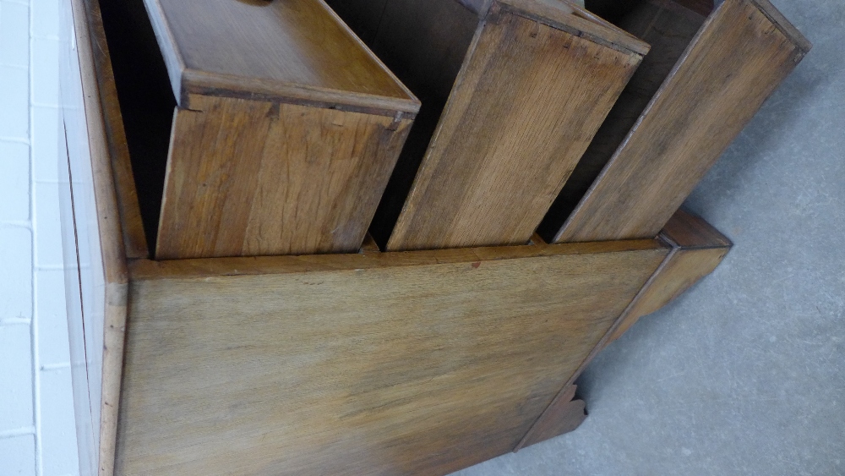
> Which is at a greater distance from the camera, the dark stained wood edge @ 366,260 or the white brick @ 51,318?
The white brick is the more distant one.
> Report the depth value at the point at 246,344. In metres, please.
Approximately 0.82 metres.
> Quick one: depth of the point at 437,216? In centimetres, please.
Approximately 87 centimetres.
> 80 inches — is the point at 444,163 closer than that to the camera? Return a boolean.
True
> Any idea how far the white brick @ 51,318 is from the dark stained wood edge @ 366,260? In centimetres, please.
I get 121 centimetres.
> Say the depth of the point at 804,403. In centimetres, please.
It's about 117 centimetres away.
